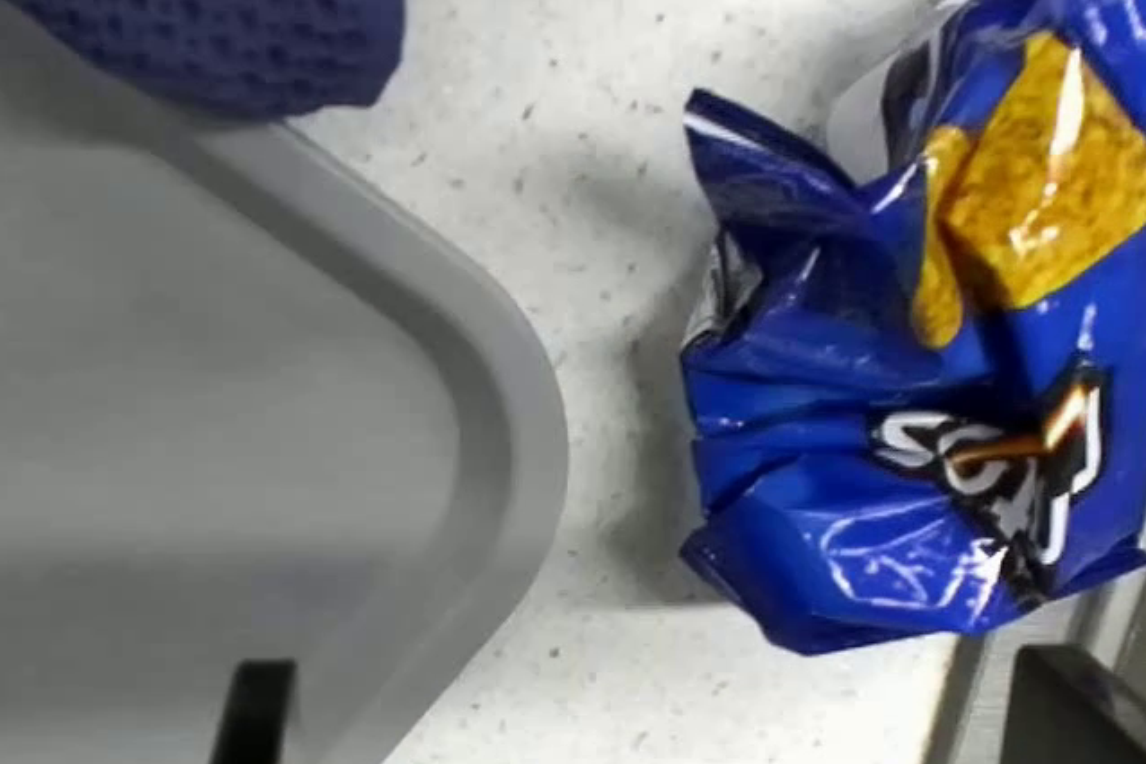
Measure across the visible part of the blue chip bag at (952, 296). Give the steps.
Real size ~ 11.2 cm
Edges: (952, 0), (952, 633)
Size in the image = 633 - 0 = 633 px
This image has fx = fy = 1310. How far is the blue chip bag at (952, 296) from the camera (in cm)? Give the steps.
Distance = focal length * real size / size in the image = 1310 * 11.2 / 633 = 23.2 cm
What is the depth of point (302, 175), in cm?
23.2
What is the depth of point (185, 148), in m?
0.239
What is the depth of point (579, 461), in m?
0.287
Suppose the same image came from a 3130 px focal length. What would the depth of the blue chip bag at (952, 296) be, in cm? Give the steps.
Distance = focal length * real size / size in the image = 3130 * 11.2 / 633 = 55.4 cm
